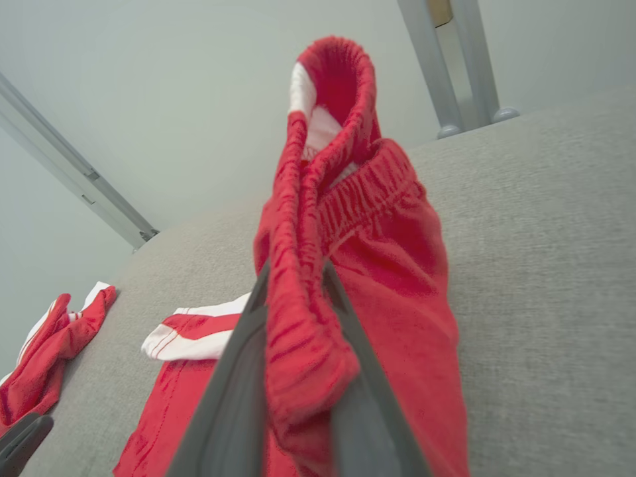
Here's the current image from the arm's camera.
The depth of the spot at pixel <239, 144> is 0.750 m.
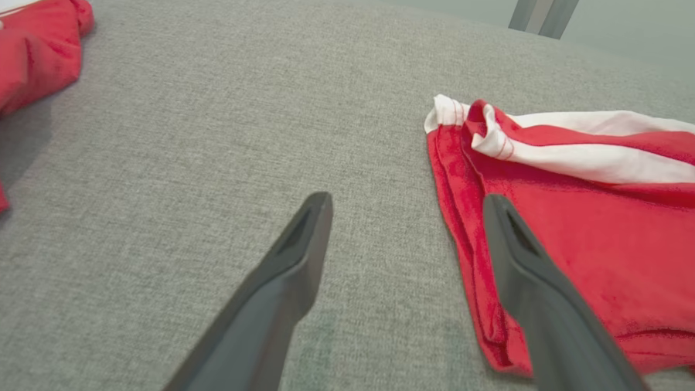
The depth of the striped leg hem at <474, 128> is 0.180 m.
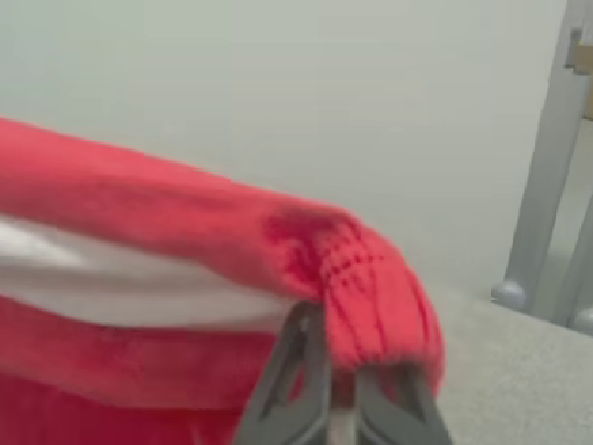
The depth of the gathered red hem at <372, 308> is 0.093 m.
